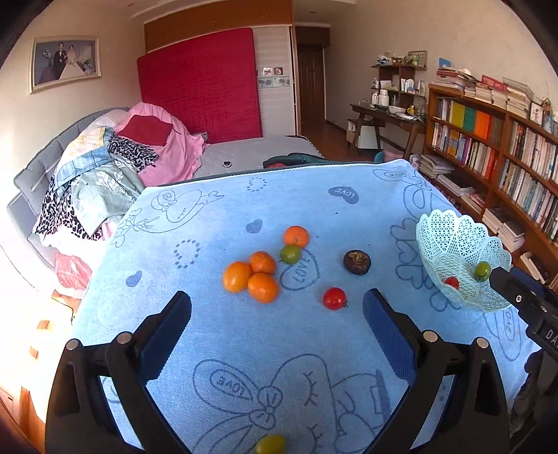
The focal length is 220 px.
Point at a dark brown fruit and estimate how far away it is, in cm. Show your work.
Pixel: (357, 262)
Edge pixels: (351, 273), (362, 250)
Apparent size = √((362 − 351)² + (273 − 250)²) = 25 px
Physical size ≈ 3.6 cm
Depth = focal length × physical size / apparent size = 220 × 3.6 / 25 = 31.7 cm
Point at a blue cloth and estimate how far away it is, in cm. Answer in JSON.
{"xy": [303, 371], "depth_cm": 19.9}
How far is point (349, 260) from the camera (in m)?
0.296
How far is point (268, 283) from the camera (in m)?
0.260
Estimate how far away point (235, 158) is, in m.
1.713
